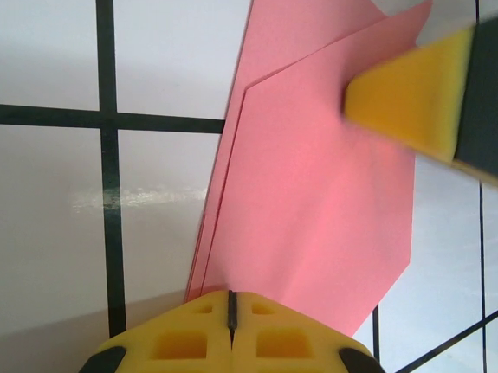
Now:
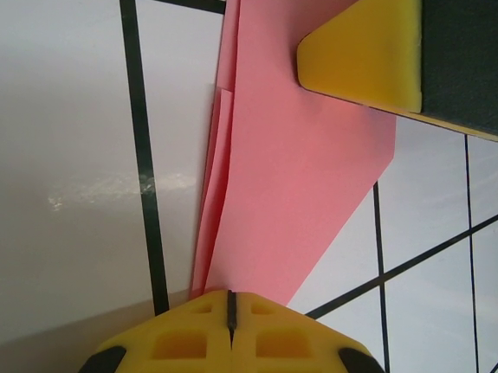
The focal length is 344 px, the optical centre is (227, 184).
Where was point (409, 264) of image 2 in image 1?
[410, 367]
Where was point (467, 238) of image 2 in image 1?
[479, 330]
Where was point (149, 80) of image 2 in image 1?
[128, 213]
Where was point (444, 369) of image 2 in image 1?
out of view
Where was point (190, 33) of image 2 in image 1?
[176, 158]
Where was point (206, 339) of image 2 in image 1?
on the gripper
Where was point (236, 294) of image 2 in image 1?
on the gripper
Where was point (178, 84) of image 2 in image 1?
[160, 213]
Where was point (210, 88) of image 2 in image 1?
[195, 213]
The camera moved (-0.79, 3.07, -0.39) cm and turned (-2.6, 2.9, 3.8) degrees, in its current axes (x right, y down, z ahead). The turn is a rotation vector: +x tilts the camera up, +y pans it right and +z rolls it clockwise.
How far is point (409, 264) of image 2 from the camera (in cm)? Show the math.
In image 1: (410, 367)
Lens distortion: small
Without the rotation = (410, 367) rotated by (2.6, -2.9, -3.8) degrees = (395, 332)
Shift in y = 332 - 264 = 68 px
Pixels from centre = 332 - 184 = 148 px
Depth = (focal length * move down - pixels from centre * move ahead) / shift = (344 * 3.07 - 148 * (-0.39)) / 68 = (1056.08 - (-57.72)) / 68 = 1113.8 / 68 = 16.4 cm
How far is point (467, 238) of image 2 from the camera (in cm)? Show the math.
In image 1: (479, 330)
Lens distortion: small
Without the rotation = (479, 330) rotated by (2.6, -2.9, -3.8) degrees = (457, 292)
Shift in y = 292 - 238 = 54 px
Pixels from centre = 292 - 184 = 108 px
Depth = (focal length * move down - pixels from centre * move ahead) / shift = (344 * 3.07 - 108 * (-0.39)) / 54 = (1056.08 - (-42.12)) / 54 = 1098.2 / 54 = 20.3 cm
